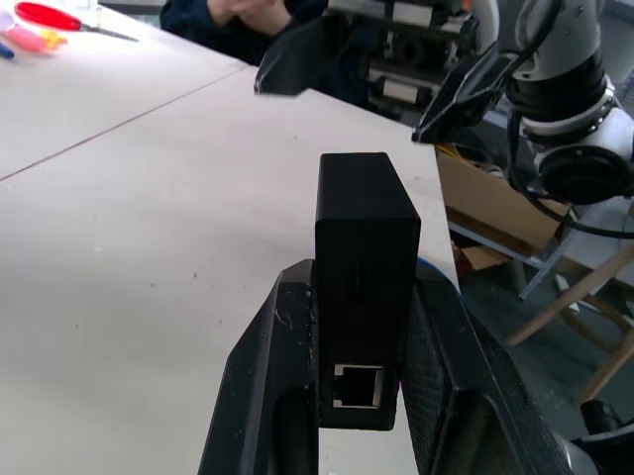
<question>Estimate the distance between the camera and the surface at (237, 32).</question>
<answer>80.2 cm</answer>
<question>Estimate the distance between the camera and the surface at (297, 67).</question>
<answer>16.9 cm</answer>
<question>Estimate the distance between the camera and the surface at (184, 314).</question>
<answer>24.9 cm</answer>
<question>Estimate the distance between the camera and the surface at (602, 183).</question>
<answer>28.5 cm</answer>
